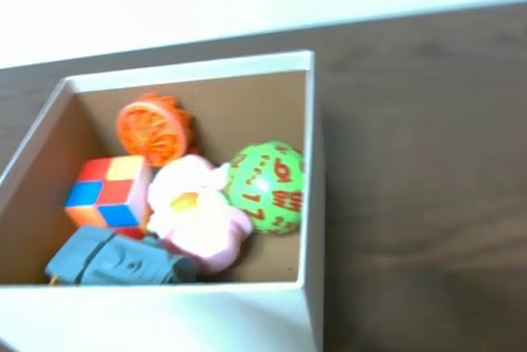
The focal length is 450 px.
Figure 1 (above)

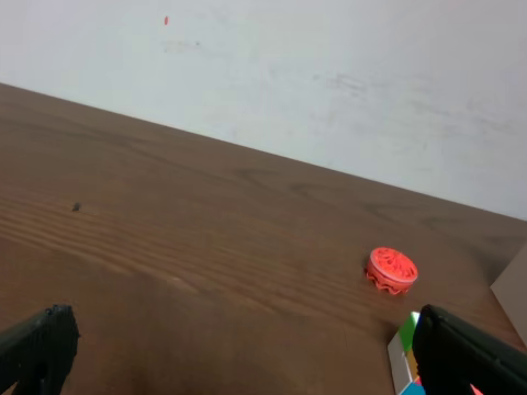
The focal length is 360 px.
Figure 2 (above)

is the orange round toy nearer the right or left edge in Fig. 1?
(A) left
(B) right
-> (A) left
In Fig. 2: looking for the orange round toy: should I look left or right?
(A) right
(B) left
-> (A) right
